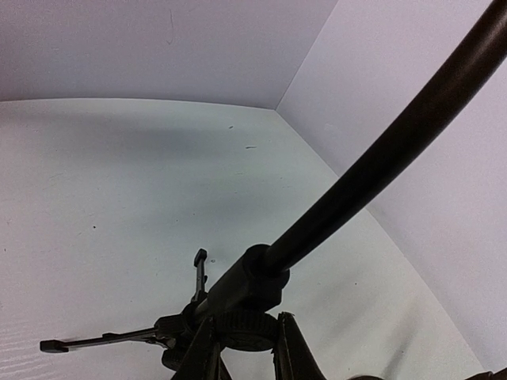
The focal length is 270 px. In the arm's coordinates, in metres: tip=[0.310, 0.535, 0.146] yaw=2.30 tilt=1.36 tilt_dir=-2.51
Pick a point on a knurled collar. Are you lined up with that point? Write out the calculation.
Knurled collar: pixel (247, 328)
Where the gripper would land if lowered straight down: (246, 329)
Offset right in the picture ≈ -0.005 m
Offset up in the picture ≈ -0.005 m
Picture right, in the arm's axes = (cos(yaw), sin(yaw)) = (cos(2.30), sin(2.30)) = (-0.666, 0.746)
Picture up, in the arm's axes = (-sin(yaw), cos(yaw)) = (-0.746, -0.666)
Move = offset right * picture right + offset up * picture up = -0.005 * (-0.666, 0.746) + (-0.005) * (-0.746, -0.666) = (0.007, 0.000) m
Target = tip + move = (0.310, 0.535) + (0.007, 0.000) = (0.317, 0.535) m
Length of the move = sqrt(0.007^2 + 0.000^2) = 0.007 m
Lined up (within 0.02 m)? 0.007 < 0.02, so yes
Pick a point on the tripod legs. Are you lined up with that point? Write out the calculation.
Tripod legs: pixel (95, 342)
Where the gripper would land if lowered straight down: (246, 329)
Offset right in the picture ≈ -0.069 m
Offset up in the picture ≈ 0.017 m (measured parallel to the ground, though from here the point appears below the landing spot)
Picture right, in the arm's axes = (cos(yaw), sin(yaw)) = (cos(2.30), sin(2.30)) = (-0.666, 0.746)
Picture up, in the arm's axes = (-sin(yaw), cos(yaw)) = (-0.746, -0.666)
Move = offset right * picture right + offset up * picture up = -0.069 * (-0.666, 0.746) + 0.017 * (-0.746, -0.666) = (0.033, -0.063) m
Target = tip + move = (0.310, 0.535) + (0.033, -0.063) = (0.343, 0.472) m
Length of the move = sqrt(0.033^2 + (-0.063)^2) = 0.071 m
Lined up (within 0.02 m)? 0.071 >= 0.02, so no
